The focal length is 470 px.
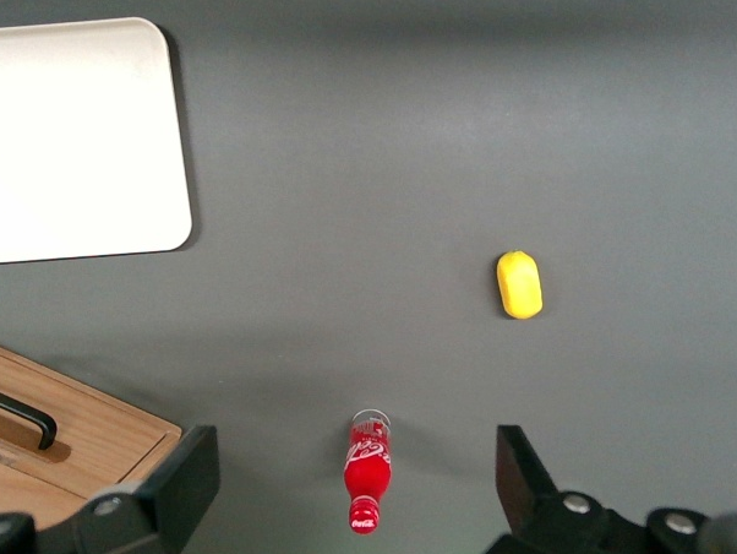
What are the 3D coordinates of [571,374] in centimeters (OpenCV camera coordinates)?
(26.5, 12.7, 60.9)

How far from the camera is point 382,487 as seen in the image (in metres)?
0.50

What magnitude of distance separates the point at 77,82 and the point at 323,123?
294 millimetres

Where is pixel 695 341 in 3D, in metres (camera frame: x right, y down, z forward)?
(0.426, 0.084, 0.598)

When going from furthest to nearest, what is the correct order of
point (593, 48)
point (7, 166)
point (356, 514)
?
point (7, 166) > point (593, 48) > point (356, 514)

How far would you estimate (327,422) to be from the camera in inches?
24.65

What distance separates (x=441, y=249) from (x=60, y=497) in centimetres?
47.3

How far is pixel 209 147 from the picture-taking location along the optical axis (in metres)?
0.57

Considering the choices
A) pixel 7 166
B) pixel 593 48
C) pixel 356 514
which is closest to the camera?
pixel 356 514

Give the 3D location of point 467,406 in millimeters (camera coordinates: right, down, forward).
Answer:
(130, 170, 619)

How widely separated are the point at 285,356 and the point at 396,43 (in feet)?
1.33

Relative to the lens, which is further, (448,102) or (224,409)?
(224,409)

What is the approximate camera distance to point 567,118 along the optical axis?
1.823 feet

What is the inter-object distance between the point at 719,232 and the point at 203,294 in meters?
0.65

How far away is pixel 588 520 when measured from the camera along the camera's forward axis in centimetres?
8.8

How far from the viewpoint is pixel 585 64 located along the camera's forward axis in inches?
21.46

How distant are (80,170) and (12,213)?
10.2 centimetres

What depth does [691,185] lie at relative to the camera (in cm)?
56.5

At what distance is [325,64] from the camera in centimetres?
55.1

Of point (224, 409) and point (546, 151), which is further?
point (224, 409)

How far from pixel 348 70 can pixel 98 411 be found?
0.51m

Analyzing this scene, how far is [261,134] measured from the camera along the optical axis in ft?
1.86

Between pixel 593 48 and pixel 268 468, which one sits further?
pixel 268 468
